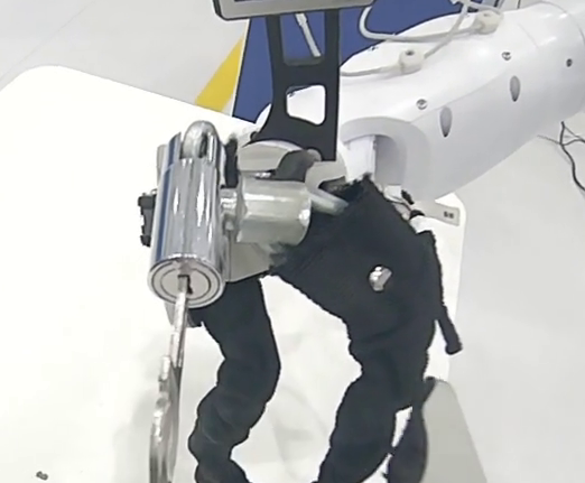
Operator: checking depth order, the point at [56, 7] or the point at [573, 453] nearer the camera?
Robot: the point at [573, 453]
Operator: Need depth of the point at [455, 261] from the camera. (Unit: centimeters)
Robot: 63.9 cm
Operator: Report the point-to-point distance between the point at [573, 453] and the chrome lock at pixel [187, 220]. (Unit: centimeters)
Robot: 140.5 cm
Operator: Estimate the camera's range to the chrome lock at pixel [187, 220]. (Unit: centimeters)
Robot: 13.2 cm
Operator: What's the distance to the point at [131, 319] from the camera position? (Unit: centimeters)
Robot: 47.0 cm
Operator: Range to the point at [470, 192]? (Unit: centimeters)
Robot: 191.9 cm
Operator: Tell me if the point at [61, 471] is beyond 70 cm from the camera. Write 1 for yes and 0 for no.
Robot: 0
